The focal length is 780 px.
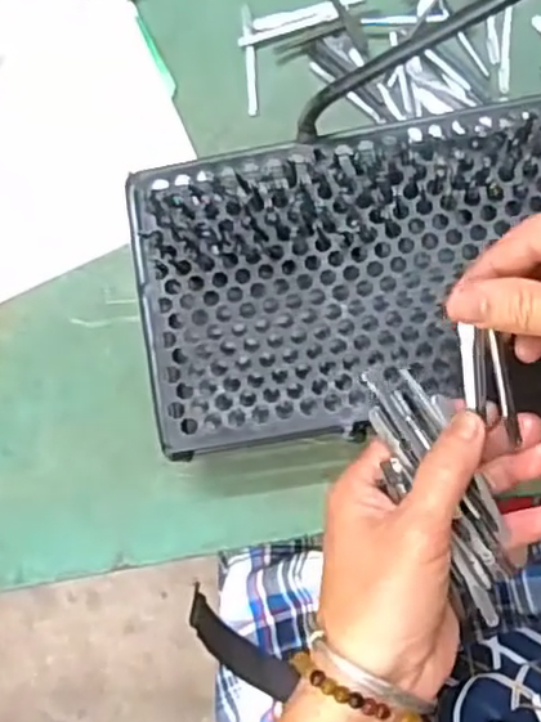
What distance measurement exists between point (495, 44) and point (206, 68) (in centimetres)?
17.2

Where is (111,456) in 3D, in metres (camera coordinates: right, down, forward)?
(-0.089, 0.055, 0.466)

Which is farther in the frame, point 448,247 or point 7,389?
point 7,389

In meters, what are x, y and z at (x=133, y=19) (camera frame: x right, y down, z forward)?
(-0.080, -0.206, 0.491)

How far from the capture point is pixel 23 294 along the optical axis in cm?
49.2

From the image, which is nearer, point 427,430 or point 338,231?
point 427,430

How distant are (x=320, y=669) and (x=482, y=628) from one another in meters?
0.20

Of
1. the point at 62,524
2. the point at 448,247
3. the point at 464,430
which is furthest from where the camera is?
the point at 62,524

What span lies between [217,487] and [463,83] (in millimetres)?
274

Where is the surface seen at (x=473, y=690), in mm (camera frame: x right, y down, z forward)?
(103, 167, 384)

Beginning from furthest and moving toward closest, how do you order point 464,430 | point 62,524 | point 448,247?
point 62,524, point 448,247, point 464,430

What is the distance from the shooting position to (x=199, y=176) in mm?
400

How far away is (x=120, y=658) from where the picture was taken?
1.09 meters

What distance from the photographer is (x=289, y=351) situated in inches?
15.13

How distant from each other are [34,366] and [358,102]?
0.24m

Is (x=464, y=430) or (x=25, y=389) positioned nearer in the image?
(x=464, y=430)

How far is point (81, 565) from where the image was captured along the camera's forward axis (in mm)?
462

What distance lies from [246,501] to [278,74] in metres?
0.25

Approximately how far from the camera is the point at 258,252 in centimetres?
39.3

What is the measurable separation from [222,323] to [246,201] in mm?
62

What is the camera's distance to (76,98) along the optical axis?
493 millimetres

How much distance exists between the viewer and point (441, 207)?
37.3 centimetres

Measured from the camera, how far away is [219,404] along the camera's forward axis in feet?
1.26
